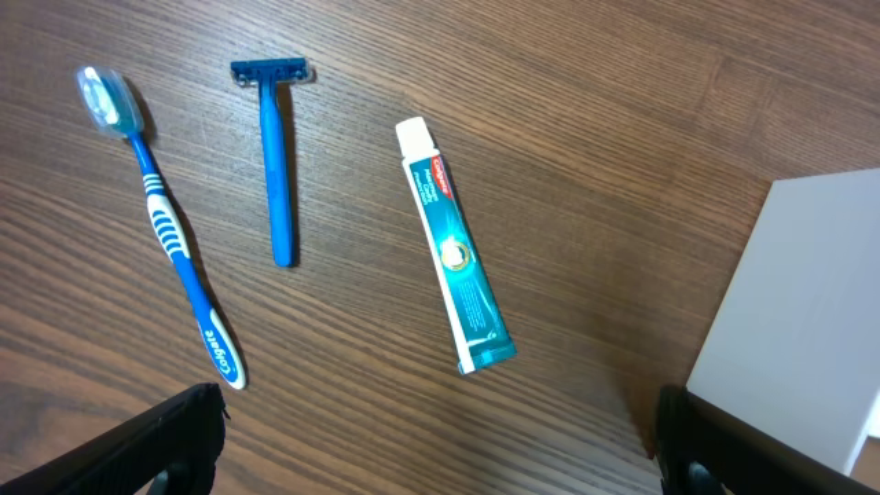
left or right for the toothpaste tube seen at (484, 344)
Right

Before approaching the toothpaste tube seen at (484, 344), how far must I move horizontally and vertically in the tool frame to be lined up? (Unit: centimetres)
Right: 2.5 centimetres; down: 8.8 centimetres

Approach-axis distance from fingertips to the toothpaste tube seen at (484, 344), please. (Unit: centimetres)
13.3 centimetres

